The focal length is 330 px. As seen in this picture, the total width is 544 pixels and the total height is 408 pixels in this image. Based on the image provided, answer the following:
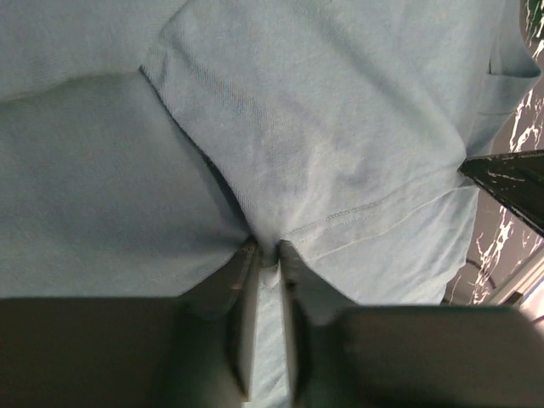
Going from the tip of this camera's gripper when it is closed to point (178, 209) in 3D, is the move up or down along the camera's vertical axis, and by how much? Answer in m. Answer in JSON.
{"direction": "up", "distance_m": 0.018}

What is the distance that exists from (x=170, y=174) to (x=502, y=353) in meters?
0.11

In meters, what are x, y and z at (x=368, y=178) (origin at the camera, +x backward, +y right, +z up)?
(-0.179, 0.051, 0.016)

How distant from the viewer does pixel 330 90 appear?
5.73 inches

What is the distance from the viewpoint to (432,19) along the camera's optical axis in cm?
16.9

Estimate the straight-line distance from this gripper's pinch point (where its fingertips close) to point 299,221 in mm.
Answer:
21

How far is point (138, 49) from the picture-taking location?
10.0cm

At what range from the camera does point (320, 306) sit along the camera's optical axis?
0.08 meters

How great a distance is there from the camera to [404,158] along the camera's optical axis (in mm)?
191

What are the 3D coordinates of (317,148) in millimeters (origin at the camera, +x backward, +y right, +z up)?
(-151, 20, 27)

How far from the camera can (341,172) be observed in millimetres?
166

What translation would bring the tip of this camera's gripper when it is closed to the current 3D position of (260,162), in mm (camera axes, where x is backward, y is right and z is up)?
(14, -3, 37)

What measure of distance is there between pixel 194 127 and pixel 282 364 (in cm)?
15.4

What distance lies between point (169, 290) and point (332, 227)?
8.6 cm

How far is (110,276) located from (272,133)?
0.268ft

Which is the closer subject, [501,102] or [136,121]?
[136,121]

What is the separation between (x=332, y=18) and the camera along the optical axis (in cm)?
13.0

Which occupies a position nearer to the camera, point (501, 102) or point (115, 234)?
point (115, 234)

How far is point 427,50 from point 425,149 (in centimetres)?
5.5

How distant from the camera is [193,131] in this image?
11.6cm

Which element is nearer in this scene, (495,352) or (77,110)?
(495,352)

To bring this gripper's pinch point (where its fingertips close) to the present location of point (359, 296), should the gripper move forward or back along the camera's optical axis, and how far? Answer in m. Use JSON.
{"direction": "forward", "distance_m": 0.074}

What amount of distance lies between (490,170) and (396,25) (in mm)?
123

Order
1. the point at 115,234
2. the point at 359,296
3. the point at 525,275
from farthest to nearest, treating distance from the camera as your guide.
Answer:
the point at 525,275
the point at 359,296
the point at 115,234

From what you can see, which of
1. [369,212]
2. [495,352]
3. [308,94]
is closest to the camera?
[495,352]

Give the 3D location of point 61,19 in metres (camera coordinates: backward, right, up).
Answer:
(-0.088, -0.057, 0.050)

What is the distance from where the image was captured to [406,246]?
235 millimetres
